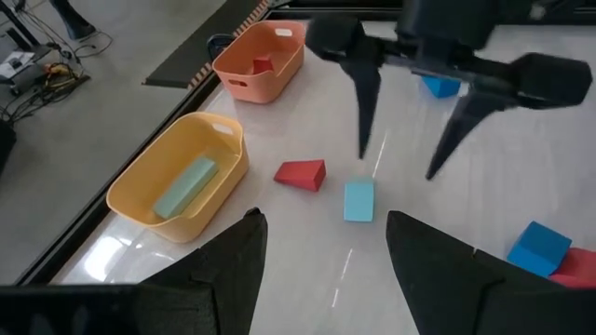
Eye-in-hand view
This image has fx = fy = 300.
- Answer left or right: which side of the pale teal cube at (358, 201) is the hand on in the photo?
= left
- How far should the pale teal cube at (358, 201) move left/right, up/down and forward/back, in the camera's frame, to reach where the red wedge at (302, 174) is? Use cm. Count right and up and forward as positive.
= -5.9, 2.7, 3.2
